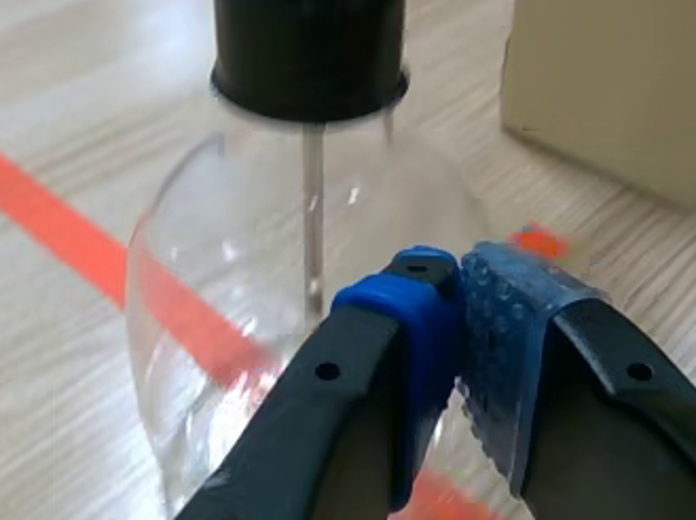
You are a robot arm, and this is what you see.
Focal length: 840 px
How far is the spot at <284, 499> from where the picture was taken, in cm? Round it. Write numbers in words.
Seven centimetres.
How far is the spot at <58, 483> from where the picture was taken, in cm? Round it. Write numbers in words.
Twenty-three centimetres.
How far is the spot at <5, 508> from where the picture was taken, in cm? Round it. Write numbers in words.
Twenty-two centimetres.
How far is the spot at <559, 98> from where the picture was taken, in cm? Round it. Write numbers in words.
Thirty-three centimetres.
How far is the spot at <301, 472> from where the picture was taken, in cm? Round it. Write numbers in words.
Seven centimetres.
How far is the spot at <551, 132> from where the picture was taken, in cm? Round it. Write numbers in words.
Thirty-four centimetres.
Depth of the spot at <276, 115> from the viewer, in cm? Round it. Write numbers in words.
Fifteen centimetres.
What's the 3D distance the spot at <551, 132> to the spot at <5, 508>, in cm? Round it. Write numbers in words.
Twenty-four centimetres.
